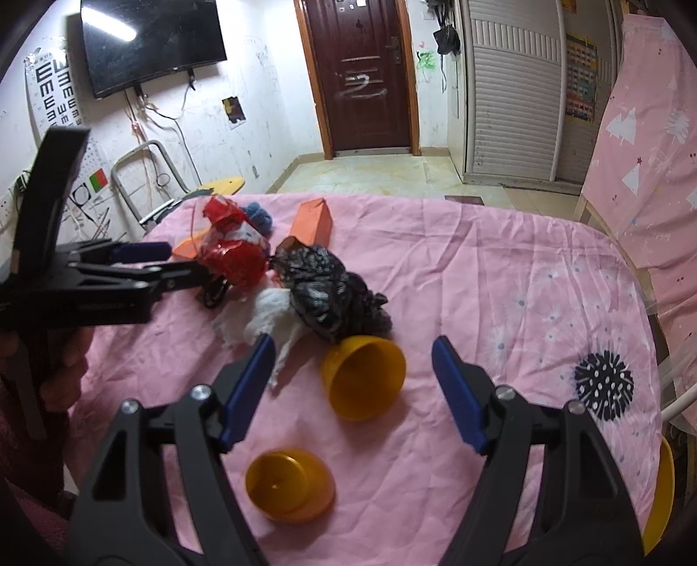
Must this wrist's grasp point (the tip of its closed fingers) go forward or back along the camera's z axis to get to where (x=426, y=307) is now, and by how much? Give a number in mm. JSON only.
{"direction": "forward", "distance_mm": 35}

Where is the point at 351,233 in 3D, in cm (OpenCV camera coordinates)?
(-0.2, -3.5, 22.6)

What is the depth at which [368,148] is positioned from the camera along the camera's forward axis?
2.344 metres

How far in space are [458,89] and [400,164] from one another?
0.854m

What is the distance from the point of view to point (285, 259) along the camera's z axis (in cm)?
14.7

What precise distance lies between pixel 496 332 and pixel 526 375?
3.3 centimetres

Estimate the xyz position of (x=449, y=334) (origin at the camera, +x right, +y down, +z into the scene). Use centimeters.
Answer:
(5.7, 3.5, 14.8)

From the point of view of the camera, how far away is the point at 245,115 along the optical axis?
1530 mm

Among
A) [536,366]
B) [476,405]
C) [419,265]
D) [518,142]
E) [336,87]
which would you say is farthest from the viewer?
[336,87]

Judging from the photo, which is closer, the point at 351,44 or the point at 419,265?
the point at 419,265

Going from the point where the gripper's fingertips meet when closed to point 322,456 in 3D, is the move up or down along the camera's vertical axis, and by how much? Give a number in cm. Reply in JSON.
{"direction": "down", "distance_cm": 5.2}

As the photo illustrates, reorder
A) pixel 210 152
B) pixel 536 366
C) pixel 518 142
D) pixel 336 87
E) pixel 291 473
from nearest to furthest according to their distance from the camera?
pixel 291 473, pixel 536 366, pixel 210 152, pixel 518 142, pixel 336 87

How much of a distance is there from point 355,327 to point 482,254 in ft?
0.399

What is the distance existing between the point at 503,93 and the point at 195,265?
75.52 inches

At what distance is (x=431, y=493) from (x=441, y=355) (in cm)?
6.8

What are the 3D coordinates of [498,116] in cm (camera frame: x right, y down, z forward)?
(96.3, -105.0, 136.5)

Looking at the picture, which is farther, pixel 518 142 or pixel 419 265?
pixel 518 142

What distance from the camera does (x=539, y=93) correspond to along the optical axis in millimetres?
1141

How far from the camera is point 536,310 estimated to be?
0.477 ft

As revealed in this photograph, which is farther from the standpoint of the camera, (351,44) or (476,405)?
(351,44)

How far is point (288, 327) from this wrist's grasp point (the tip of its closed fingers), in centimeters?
4.3

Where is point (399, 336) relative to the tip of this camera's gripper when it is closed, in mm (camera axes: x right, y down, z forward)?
(26, 0, 23)

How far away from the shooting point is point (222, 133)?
1327 millimetres

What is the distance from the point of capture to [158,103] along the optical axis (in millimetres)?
797

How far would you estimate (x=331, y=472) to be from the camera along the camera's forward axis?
102 millimetres

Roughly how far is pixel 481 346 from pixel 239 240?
0.158m

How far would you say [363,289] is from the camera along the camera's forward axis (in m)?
0.135
